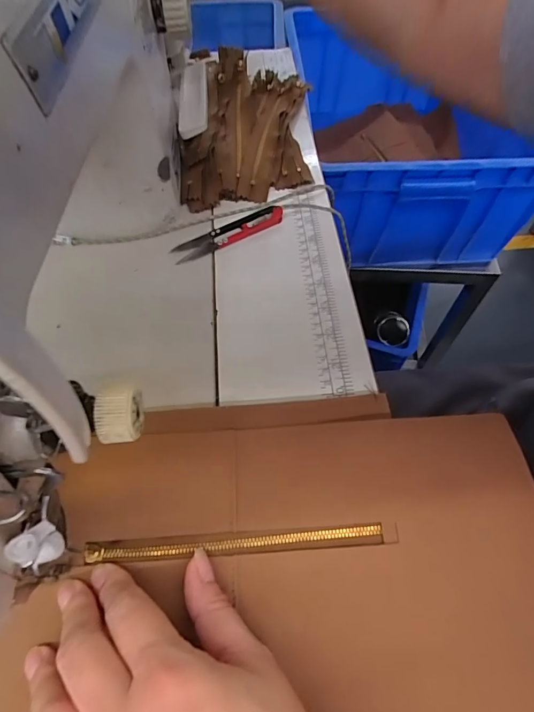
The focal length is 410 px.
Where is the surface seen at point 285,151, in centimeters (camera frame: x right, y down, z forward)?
(1.9, -20.9, 41.6)

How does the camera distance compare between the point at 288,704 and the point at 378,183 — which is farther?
the point at 378,183

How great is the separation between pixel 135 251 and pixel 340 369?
0.205 metres

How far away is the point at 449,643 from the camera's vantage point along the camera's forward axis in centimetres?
20.8

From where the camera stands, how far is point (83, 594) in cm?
20.7

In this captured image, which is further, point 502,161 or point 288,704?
point 502,161

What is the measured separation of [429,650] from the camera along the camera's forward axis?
20.6cm

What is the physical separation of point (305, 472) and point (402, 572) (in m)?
0.074

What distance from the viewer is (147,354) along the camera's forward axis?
308 millimetres

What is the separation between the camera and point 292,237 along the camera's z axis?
0.363m

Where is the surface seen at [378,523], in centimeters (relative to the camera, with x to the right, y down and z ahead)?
(6.3, 9.5, 23.2)

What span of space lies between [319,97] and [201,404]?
0.865 m

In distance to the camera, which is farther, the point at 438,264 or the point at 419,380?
the point at 438,264

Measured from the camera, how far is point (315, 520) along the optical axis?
0.769 feet

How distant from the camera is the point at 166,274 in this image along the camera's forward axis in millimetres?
342

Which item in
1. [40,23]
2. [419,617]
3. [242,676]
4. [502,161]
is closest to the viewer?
[40,23]

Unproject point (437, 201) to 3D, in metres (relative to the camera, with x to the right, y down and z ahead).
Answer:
(0.239, -0.217, 0.569)

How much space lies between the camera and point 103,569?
218 mm

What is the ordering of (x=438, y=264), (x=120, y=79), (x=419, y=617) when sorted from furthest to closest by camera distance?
(x=438, y=264) > (x=120, y=79) > (x=419, y=617)

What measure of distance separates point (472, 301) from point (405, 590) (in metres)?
0.648

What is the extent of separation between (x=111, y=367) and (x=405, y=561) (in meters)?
0.232

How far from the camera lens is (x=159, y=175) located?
32.6 cm

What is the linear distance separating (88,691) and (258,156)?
428mm
